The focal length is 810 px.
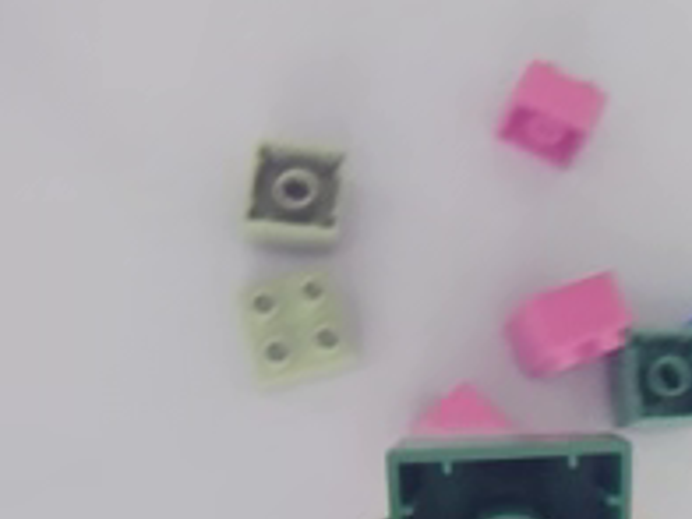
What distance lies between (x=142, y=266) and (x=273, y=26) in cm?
11.0

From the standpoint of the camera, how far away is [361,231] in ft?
0.935

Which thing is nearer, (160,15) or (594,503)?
(594,503)

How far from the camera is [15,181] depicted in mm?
287

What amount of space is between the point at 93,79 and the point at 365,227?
0.412ft

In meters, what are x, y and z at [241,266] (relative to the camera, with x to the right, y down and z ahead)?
(-0.036, 0.002, 0.278)

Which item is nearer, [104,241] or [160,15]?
[104,241]

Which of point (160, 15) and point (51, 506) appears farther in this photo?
point (160, 15)

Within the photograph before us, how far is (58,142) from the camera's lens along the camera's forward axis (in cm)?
29.3

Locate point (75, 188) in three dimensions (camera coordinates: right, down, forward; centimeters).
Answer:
(-10.1, -2.7, 28.6)

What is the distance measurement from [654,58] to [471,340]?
6.10 inches

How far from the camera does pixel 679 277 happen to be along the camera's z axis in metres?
0.284

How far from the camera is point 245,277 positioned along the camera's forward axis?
0.908 feet

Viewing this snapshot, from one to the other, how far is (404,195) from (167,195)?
0.282ft

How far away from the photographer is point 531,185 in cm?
29.5

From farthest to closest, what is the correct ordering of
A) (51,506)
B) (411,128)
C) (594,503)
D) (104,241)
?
(411,128)
(104,241)
(51,506)
(594,503)

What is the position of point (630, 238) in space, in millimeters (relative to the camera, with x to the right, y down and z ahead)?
(106, -9, 289)

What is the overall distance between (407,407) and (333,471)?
0.107 ft

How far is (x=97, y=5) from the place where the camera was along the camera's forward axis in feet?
1.041

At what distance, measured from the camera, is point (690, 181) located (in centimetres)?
30.0

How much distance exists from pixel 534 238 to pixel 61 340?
0.172m

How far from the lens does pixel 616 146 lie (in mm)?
304

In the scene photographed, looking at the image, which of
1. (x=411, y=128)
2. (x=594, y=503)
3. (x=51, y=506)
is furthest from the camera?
(x=411, y=128)
